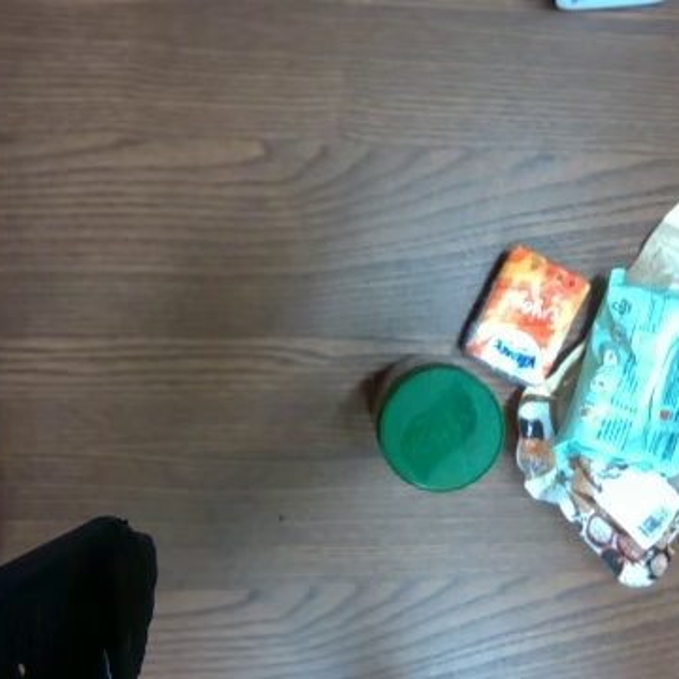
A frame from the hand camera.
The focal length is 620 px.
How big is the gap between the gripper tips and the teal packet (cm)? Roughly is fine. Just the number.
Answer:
31
